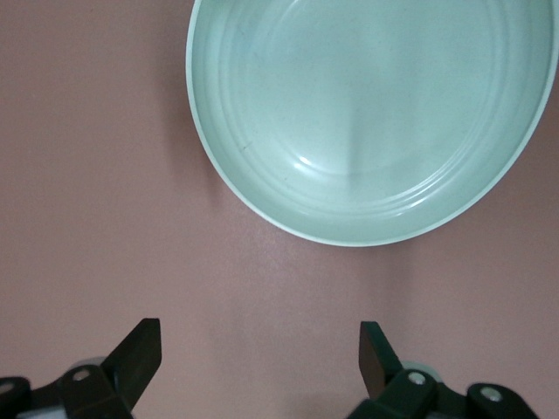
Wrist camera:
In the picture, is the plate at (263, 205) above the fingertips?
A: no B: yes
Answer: B: yes
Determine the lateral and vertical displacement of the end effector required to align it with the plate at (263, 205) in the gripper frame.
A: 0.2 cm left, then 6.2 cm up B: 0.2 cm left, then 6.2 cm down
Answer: A: 0.2 cm left, then 6.2 cm up
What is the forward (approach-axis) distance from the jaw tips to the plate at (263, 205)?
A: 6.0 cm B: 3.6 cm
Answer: A: 6.0 cm
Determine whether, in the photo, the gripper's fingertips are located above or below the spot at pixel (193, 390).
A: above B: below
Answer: A: above
